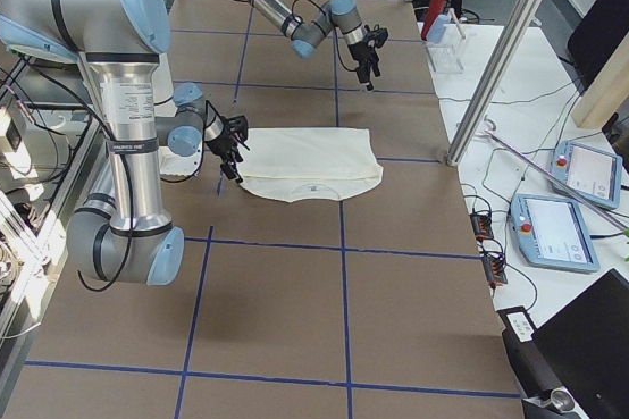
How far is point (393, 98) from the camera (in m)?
1.66
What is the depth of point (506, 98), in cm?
184.6
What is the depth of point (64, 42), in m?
0.66
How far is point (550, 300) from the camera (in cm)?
125.9
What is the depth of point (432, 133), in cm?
154.0
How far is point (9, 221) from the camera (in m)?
1.86
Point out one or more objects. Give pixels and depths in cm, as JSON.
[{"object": "aluminium frame post", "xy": [527, 9], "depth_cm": 101.3}, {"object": "white wire rack", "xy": [445, 55], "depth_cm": 200.7}, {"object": "pink metal rod", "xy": [558, 178], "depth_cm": 150.2}, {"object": "black monitor panel", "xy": [586, 338], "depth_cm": 86.5}, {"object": "wooden board", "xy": [607, 93], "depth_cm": 159.2}, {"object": "red bottle", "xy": [435, 7], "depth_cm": 198.1}]
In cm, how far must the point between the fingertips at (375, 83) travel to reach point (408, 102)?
17.8
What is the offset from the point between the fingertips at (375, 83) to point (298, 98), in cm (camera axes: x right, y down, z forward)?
-27.7, 1.5, 10.5
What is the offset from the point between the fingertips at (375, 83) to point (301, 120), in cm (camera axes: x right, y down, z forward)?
-27.1, 13.1, 2.4
